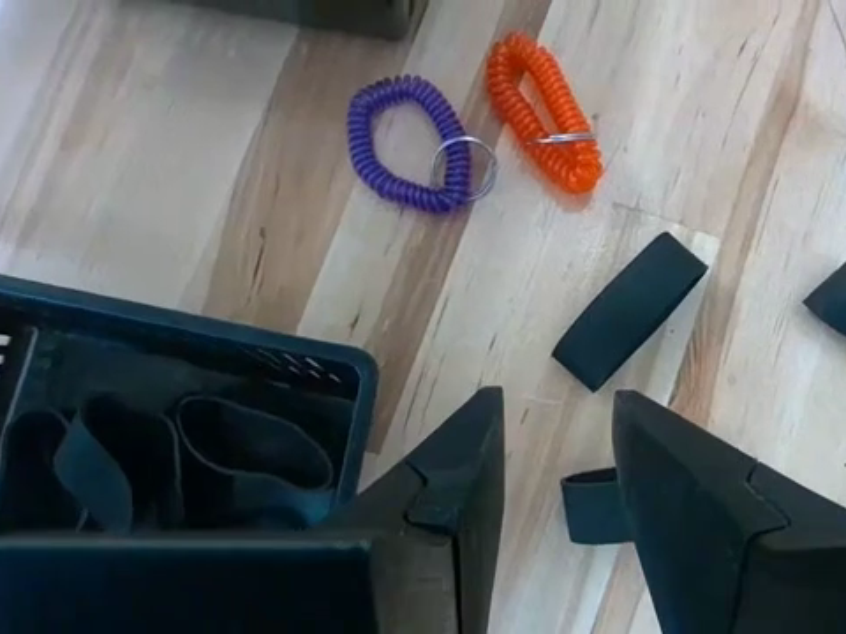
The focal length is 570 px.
To place a cup beside the black strap located at (591, 492) on the side away from the purple coil located at (395, 90), should it go right or left of the black strap located at (591, 492) in the image?
Right.
Sliding a ruler held flat across the picture from its bottom edge upward, which of the black strap located at (591, 492) or the black strip located at (645, 291) does the ruler reach first?
The black strap.
Which of the black strip located at (645, 291) or the black strap located at (591, 492) has the larger y coordinate if y increases downward in the image?
The black strap.
Which border of the image, left or right, is farther from the orange coil located at (566, 161)?
Left.
If the black strap located at (591, 492) is going to bump into the purple coil located at (395, 90) by moving sideways, it has to move which way in the picture, left or right?
Left.
